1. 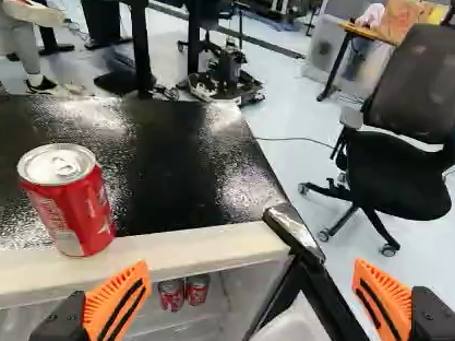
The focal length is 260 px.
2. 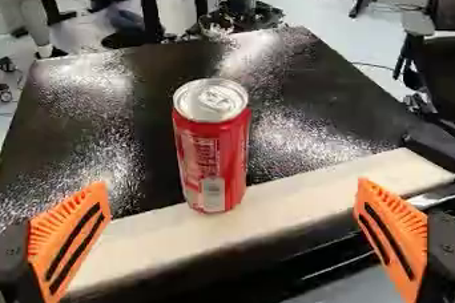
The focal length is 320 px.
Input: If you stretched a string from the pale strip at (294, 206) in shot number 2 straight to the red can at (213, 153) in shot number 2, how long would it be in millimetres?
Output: 99
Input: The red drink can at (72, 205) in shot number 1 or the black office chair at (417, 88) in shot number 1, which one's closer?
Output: red drink can
